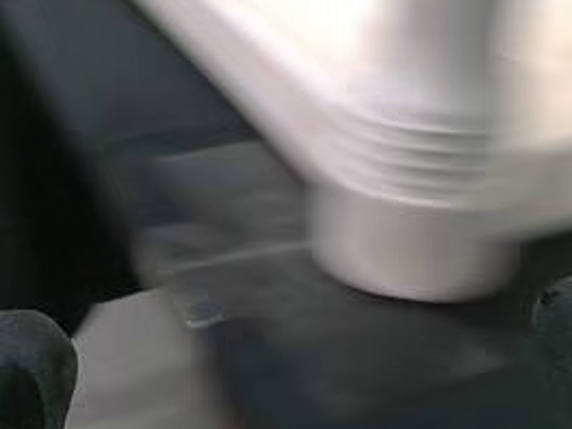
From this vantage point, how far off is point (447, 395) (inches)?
9.1 in
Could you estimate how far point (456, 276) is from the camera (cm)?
25.2 cm
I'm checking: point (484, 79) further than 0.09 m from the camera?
yep
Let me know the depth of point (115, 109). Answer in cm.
35.2 cm
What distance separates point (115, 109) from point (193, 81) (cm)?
4.0 cm
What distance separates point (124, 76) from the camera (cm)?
37.6 cm
